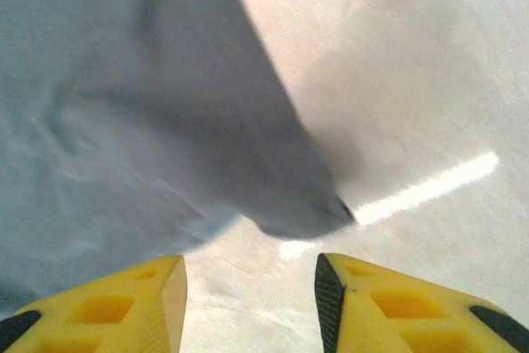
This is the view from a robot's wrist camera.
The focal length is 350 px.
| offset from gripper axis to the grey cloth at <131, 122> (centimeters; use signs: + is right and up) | -6.2, +0.0 |
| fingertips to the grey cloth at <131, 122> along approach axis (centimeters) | 10.0 |
